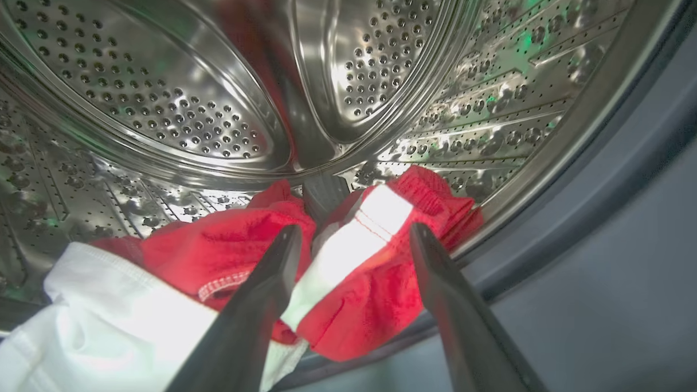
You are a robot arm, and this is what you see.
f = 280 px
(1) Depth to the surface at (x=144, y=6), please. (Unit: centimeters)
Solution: 29.2
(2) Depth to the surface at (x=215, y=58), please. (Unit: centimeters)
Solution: 33.2
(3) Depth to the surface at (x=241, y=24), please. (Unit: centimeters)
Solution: 31.5
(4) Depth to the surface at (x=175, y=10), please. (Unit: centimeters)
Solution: 30.0
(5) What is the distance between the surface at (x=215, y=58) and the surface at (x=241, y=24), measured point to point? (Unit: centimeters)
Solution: 4.9
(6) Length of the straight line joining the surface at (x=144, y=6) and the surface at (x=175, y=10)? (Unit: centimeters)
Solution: 3.0
